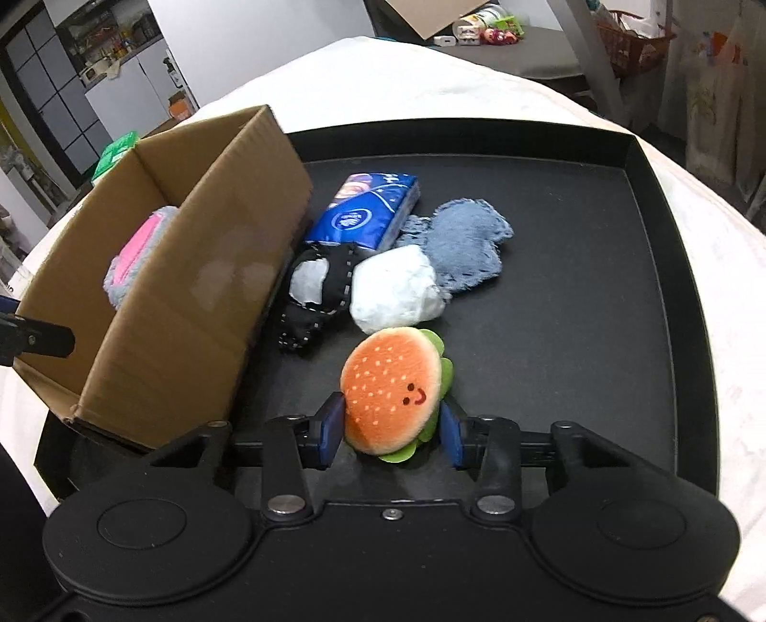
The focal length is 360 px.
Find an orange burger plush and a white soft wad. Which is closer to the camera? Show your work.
Orange burger plush: at (393, 388), depth ≈ 12.6 cm
White soft wad: at (393, 292), depth ≈ 15.9 cm
Depths: 12.6 < 15.9
Answer: orange burger plush
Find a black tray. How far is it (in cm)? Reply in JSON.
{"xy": [575, 287], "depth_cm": 16.6}
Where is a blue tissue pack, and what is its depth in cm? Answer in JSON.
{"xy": [369, 211], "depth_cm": 19.7}
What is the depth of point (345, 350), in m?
0.175
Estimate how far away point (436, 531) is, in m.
0.055
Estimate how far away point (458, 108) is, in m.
0.283
